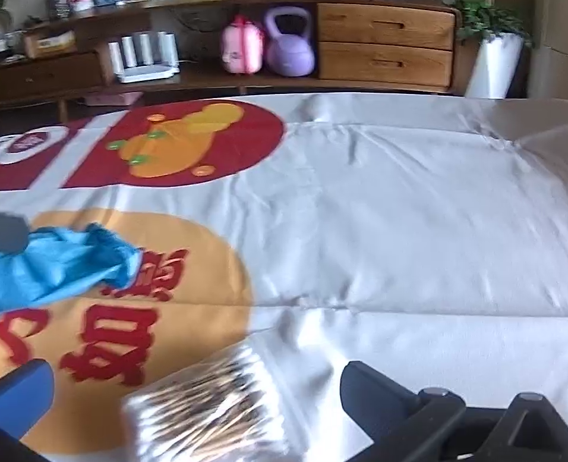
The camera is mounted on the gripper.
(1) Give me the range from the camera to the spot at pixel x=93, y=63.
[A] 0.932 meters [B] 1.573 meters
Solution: B
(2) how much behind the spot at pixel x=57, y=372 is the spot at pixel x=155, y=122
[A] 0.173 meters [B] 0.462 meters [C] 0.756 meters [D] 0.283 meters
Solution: D
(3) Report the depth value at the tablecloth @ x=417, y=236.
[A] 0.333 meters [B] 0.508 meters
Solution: A
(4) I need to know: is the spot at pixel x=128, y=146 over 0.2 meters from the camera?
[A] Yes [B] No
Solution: A
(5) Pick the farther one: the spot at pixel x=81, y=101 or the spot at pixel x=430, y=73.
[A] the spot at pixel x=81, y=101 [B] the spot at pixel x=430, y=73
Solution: A
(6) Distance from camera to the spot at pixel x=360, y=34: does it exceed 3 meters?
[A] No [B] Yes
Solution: A
